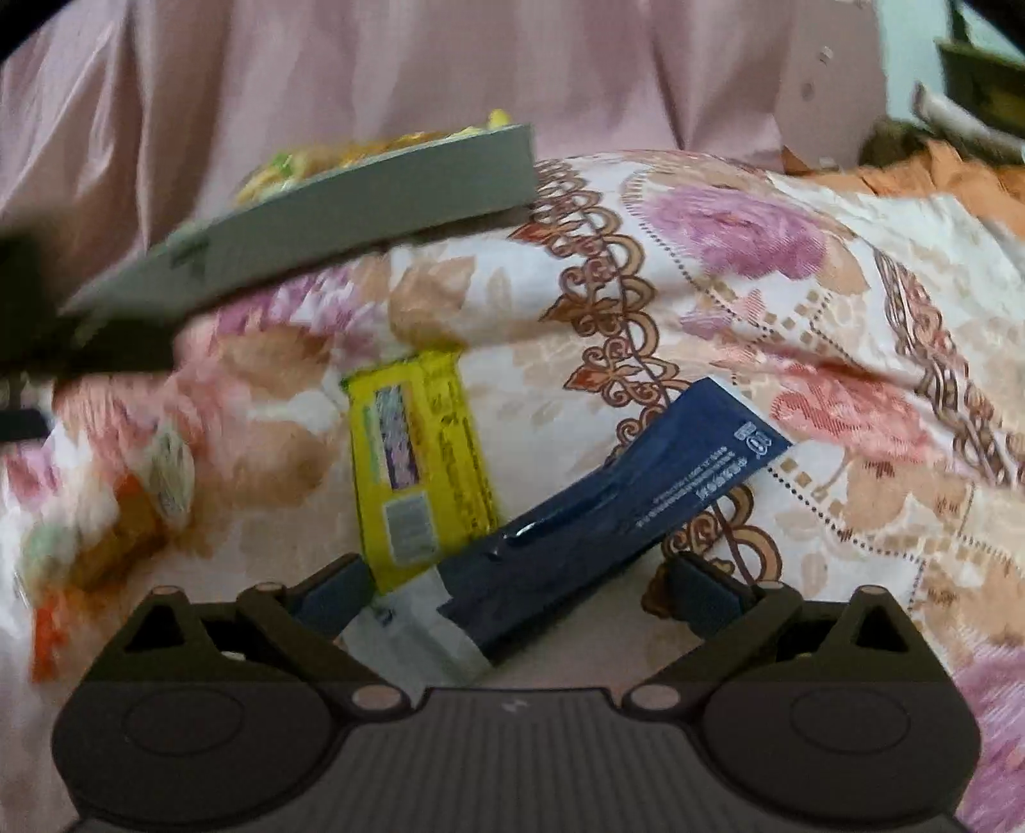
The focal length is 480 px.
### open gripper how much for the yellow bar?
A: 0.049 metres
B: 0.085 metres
A

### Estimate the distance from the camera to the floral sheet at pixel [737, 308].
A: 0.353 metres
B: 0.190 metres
B

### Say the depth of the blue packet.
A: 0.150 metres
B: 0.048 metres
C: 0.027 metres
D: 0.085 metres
A

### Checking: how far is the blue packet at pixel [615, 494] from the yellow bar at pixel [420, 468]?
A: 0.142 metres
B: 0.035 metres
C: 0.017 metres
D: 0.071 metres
D

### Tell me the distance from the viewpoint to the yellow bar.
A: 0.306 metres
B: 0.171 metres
B

